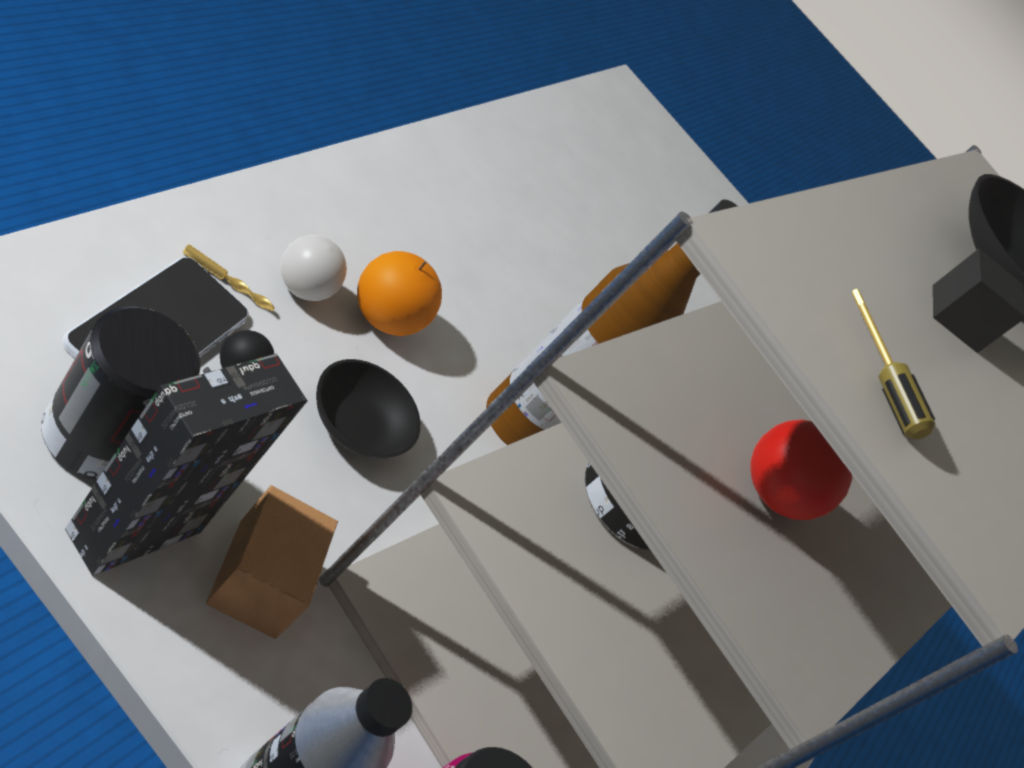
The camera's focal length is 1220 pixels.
<question>Is the box at 273,563 small enough across to fit a 4 cm opening?</question>
<answer>No.</answer>
<question>Which sits closer to the camera, the box at 273,563 or the drill bit at 223,274, in this frame? Tell me briefly.</question>
<answer>the box</answer>
